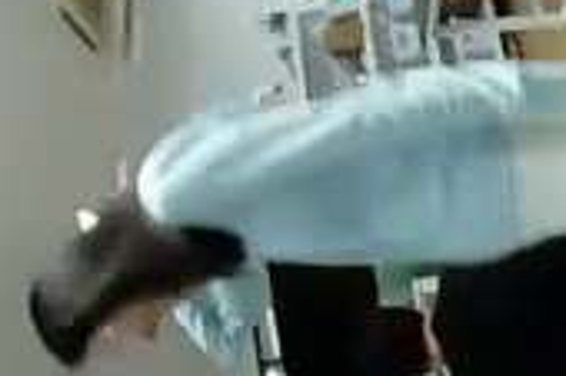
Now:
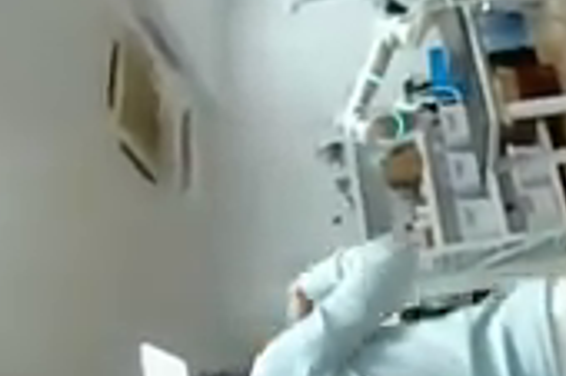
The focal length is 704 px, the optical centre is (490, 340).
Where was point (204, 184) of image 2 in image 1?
[145, 54]
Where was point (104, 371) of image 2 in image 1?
[39, 239]
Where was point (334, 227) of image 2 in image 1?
[275, 96]
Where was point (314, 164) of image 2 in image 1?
[256, 35]
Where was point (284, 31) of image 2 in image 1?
out of view
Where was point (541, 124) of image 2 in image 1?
out of view
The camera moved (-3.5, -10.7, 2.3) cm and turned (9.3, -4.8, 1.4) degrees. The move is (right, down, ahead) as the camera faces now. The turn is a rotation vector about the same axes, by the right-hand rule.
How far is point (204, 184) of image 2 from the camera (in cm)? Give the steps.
Same point in image 1: (145, 54)
Lens distortion: too large to triangulate
Estimated depth ≈ 457.1 cm
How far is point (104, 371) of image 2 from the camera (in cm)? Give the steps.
Same point in image 1: (39, 239)
Lens distortion: too large to triangulate
Estimated depth ≈ 281.5 cm
